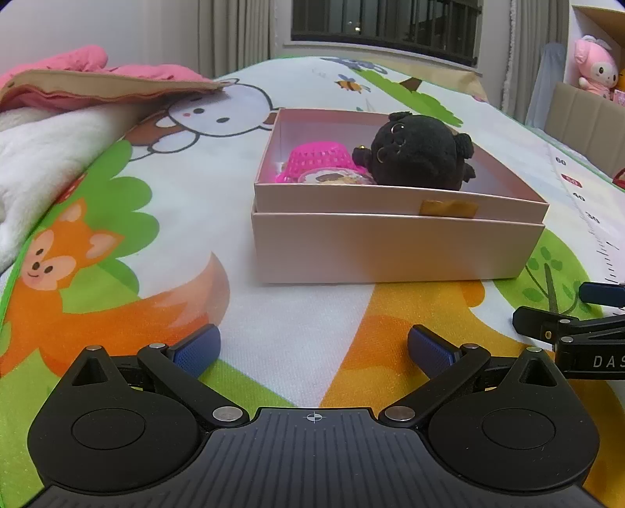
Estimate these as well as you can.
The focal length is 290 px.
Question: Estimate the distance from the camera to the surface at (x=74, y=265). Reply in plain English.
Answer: I'd say 17.5 cm.

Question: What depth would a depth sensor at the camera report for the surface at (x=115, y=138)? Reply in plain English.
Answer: 30.7 cm from the camera.

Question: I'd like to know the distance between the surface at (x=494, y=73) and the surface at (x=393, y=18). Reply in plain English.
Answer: They're about 85.6 cm apart.

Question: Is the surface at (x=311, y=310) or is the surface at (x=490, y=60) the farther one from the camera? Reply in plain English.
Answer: I'd go with the surface at (x=490, y=60).

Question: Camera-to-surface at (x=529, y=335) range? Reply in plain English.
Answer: It's roughly 13.9 cm from the lens.

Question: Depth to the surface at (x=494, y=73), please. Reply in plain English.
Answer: It's roughly 155.6 cm from the lens.

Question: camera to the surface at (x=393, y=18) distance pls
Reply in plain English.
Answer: 150.8 cm, roughly.

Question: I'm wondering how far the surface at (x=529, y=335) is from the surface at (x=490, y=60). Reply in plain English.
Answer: Straight line: 236.1 cm.

